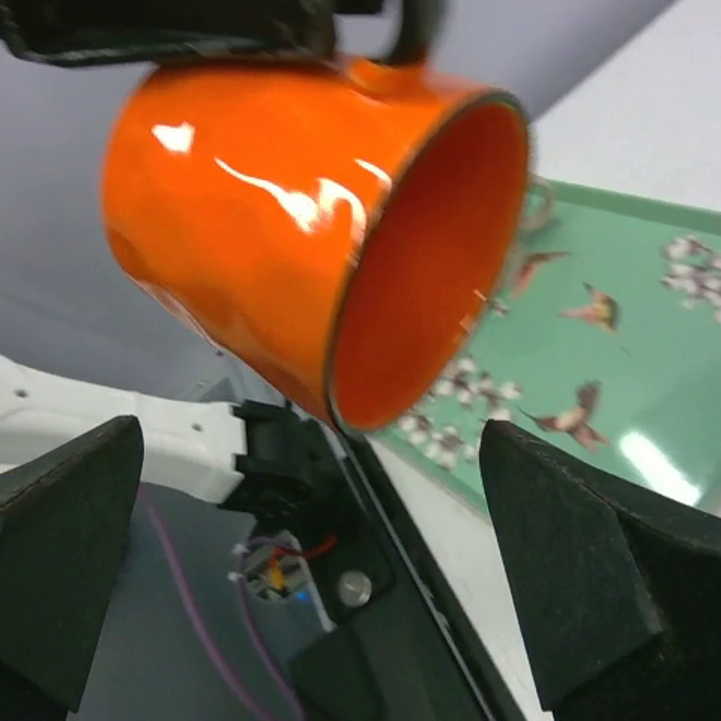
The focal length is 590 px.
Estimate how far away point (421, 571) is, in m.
0.480
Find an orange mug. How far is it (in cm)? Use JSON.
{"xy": [317, 214], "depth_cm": 11.1}
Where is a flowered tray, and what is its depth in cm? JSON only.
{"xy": [642, 341], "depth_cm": 46.5}
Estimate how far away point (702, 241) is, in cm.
47.8
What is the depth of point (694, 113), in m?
0.547
